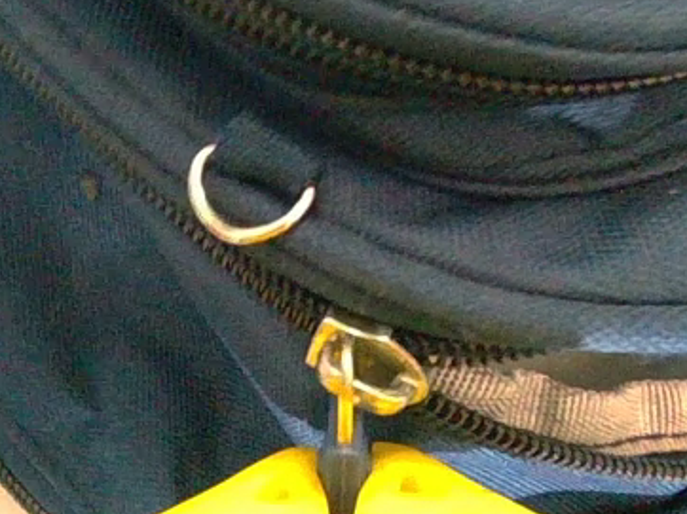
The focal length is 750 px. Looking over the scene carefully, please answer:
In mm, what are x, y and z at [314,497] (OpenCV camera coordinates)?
(-3, 25, 80)

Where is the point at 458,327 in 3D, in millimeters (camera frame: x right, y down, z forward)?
(13, 8, 85)

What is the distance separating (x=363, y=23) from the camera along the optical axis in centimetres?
7.8

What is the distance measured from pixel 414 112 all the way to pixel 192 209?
0.095 ft

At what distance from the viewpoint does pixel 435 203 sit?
8.9 centimetres

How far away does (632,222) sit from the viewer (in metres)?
0.089

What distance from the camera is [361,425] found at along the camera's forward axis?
0.088m

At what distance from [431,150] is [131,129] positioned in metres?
0.037

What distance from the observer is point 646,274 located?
8.6cm

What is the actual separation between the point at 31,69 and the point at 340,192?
4.3 centimetres

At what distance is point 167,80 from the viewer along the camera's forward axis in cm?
9.1

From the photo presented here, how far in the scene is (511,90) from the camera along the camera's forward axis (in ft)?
0.274

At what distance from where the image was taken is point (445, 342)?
0.088m

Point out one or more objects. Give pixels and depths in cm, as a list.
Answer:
- brass slider (369, 368): 8.8 cm
